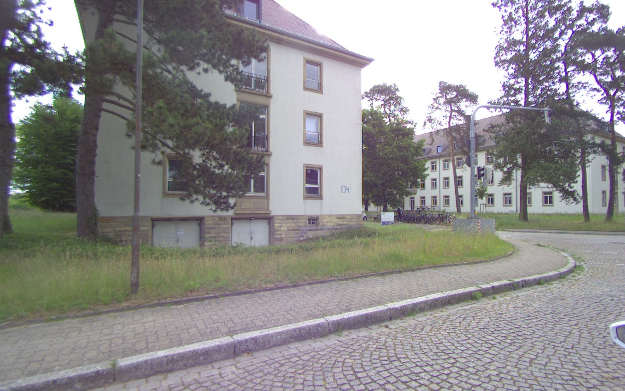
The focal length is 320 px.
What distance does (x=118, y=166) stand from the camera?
15.8 metres

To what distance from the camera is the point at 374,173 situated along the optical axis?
1406 inches

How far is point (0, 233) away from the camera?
409 inches

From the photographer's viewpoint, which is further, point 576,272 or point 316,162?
point 316,162

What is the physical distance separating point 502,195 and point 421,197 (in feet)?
49.7

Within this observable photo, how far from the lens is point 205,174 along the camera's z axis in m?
11.0

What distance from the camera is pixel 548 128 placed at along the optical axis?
1100 inches

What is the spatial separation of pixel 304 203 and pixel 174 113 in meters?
13.5

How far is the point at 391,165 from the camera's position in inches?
1357

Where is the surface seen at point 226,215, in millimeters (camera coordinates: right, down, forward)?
(-5087, 965, 18510)

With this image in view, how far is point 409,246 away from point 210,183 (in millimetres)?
6802

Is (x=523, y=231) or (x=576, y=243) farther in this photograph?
(x=523, y=231)

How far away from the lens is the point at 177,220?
1753 cm

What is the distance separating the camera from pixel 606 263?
939cm

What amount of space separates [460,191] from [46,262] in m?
63.6

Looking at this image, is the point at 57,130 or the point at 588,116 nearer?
the point at 588,116

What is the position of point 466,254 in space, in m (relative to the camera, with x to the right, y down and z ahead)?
(4.38, 1.57, 9.24)

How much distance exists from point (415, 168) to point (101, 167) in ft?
96.0

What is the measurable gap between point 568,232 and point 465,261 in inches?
606

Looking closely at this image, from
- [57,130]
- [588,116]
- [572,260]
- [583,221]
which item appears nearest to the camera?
[572,260]

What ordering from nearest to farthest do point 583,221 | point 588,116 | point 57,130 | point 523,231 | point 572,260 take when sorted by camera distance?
point 572,260 < point 523,231 < point 588,116 < point 583,221 < point 57,130

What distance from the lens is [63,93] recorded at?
23.1ft

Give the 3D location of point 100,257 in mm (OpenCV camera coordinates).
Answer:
(-4467, 1189, 6682)
